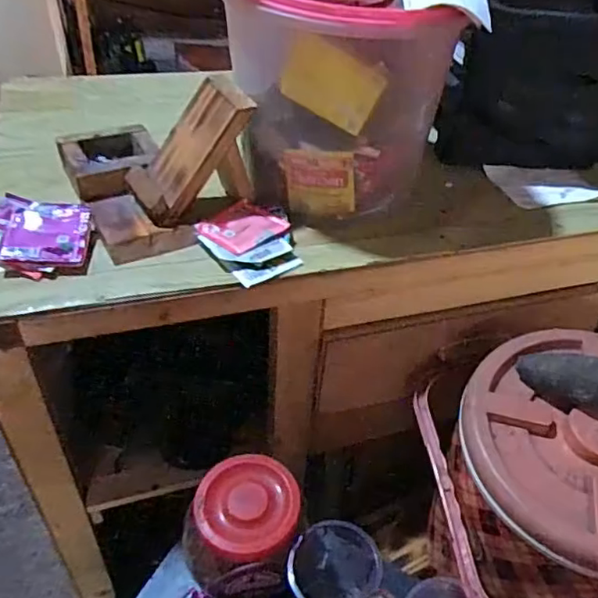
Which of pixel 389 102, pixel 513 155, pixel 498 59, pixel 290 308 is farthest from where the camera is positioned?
pixel 513 155

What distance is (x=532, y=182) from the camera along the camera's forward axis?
763 millimetres

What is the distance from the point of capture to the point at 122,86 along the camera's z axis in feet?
3.19

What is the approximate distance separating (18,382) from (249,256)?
25.5 centimetres

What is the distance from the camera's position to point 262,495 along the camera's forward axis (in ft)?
1.92

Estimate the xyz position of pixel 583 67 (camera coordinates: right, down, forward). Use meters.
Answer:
(0.343, -0.279, 0.664)

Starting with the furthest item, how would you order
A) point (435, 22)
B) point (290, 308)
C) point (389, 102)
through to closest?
1. point (290, 308)
2. point (389, 102)
3. point (435, 22)

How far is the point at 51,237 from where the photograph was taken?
59.4 cm

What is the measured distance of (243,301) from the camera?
0.59 meters

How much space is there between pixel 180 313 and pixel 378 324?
0.23m

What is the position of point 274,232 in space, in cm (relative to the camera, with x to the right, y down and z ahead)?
(-2.4, -7.0, 60.9)

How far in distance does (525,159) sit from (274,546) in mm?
580

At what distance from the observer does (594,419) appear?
569 millimetres

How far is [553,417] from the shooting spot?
1.907 feet

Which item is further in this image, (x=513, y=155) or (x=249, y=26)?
(x=513, y=155)

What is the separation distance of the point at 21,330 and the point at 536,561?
0.51 m

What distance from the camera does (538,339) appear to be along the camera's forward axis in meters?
0.65

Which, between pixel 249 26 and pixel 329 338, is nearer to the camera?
pixel 249 26

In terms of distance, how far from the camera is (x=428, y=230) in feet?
2.14

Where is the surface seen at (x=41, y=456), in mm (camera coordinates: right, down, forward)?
(-280, 171, 661)

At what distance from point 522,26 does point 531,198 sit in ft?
0.68

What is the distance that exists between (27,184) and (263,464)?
42.4 cm
